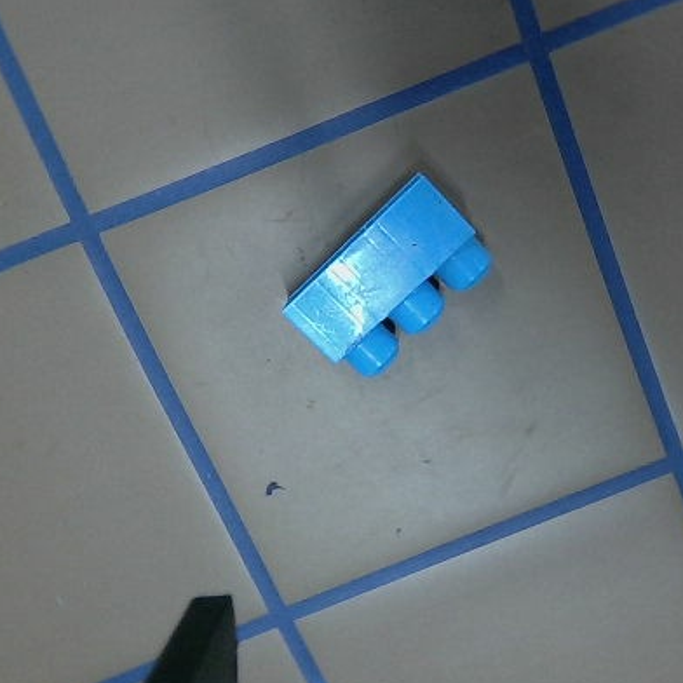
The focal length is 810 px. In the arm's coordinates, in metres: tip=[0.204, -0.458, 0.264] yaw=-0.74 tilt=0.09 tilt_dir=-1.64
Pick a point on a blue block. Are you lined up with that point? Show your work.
Blue block: at (415, 239)
Going straight down, the gripper lands at: (420, 336)
Offset right in the image ≈ -0.003 m
Offset up in the image ≈ 0.054 m
Image right, in the arm's axes = (cos(yaw), sin(yaw)) = (cos(-0.74), sin(-0.74)) = (0.738, -0.674)
Image up, in the arm's axes = (-sin(yaw), cos(yaw)) = (0.674, 0.738)
Move = offset right × image right + offset up × image up = -0.003 × (0.738, -0.674) + 0.054 × (0.674, 0.738) = (0.034, 0.042) m
New position = tip + move = (0.204, -0.458) + (0.034, 0.042) = (0.238, -0.416) m
Length of the move = √(0.034² + 0.042²) = 0.054 m
Lined up (within 0.02 m)? 0.054 ≥ 0.02, so no
